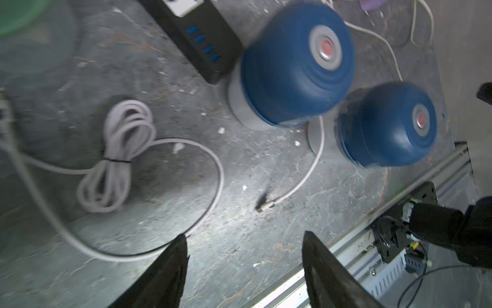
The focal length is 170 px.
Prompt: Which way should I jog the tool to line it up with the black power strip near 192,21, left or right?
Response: left

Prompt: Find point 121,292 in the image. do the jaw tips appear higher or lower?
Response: higher

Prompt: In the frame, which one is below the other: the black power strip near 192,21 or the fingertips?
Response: the fingertips

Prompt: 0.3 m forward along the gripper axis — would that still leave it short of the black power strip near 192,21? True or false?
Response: false

